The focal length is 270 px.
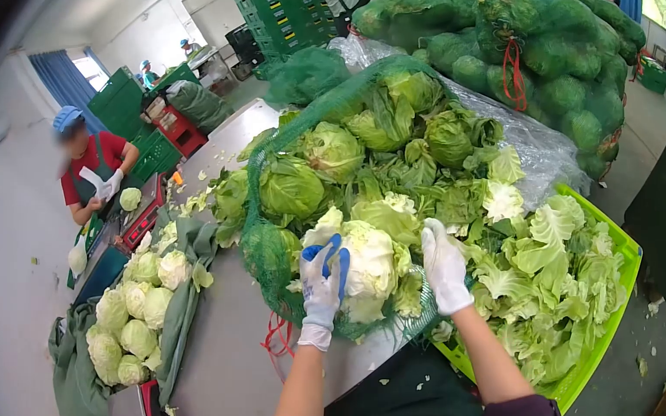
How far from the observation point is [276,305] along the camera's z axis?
0.463 metres

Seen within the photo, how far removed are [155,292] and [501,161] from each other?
1016mm

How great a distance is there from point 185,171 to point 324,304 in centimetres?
110.6

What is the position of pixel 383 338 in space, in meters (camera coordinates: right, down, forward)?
(0.095, 0.252, 0.465)

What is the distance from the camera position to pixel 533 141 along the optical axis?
56.6 centimetres

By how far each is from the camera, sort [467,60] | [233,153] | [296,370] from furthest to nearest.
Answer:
[233,153] → [467,60] → [296,370]

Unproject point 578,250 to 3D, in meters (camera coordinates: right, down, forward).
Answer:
(0.532, 0.075, 0.389)

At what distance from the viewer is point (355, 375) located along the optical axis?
17.80 inches

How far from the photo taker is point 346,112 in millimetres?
704

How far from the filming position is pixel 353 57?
3.940 ft

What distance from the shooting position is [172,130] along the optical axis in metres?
2.563

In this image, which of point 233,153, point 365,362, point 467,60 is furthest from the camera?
point 233,153

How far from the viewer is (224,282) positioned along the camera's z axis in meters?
0.736

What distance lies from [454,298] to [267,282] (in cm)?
32.0

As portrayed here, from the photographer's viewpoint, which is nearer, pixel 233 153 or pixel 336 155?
pixel 336 155

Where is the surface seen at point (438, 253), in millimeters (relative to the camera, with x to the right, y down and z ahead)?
(162, 69, 384)

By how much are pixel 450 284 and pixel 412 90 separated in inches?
16.72

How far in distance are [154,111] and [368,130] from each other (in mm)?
2817

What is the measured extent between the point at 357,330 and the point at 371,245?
17.2 centimetres

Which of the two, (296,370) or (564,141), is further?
(564,141)

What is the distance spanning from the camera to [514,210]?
1.625 feet

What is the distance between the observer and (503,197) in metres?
0.519
